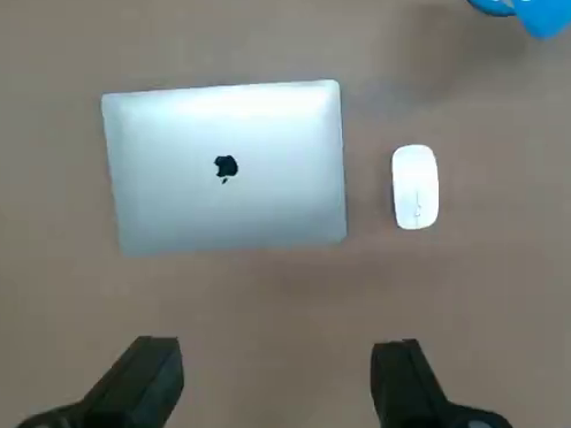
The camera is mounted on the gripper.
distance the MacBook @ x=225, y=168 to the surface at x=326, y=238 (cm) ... 16
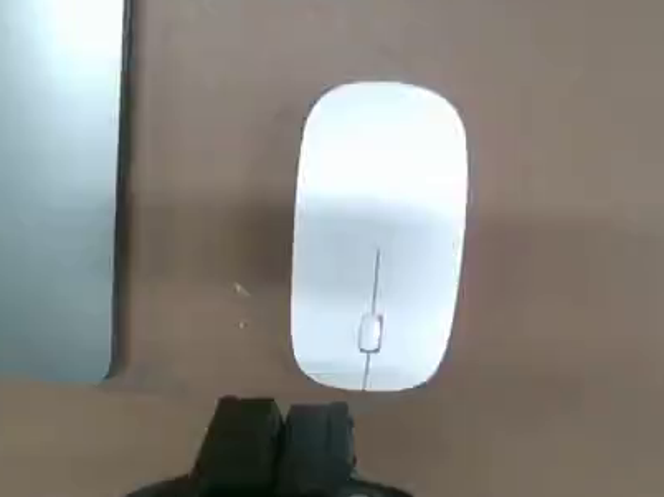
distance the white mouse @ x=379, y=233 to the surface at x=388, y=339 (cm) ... 4
